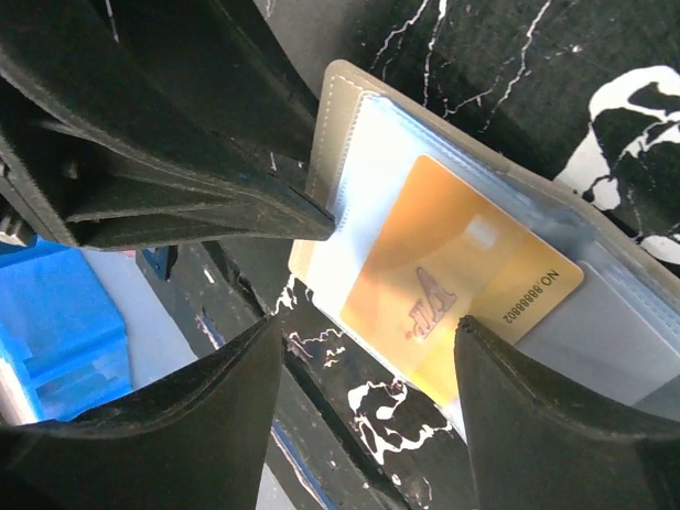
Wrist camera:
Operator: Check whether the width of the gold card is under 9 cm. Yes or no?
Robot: Yes
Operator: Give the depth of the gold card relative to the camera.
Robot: 14.1 cm
